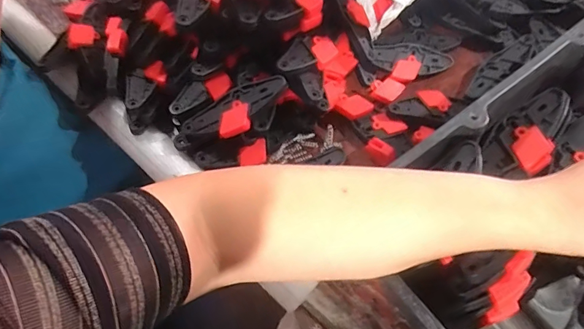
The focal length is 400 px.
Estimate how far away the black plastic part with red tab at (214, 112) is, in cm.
44.4
